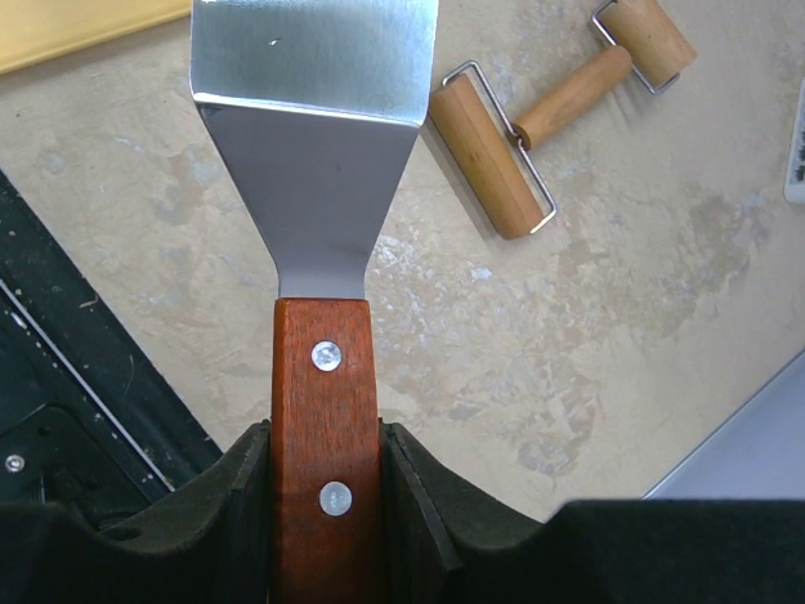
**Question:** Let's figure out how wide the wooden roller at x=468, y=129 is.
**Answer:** 3.1cm.

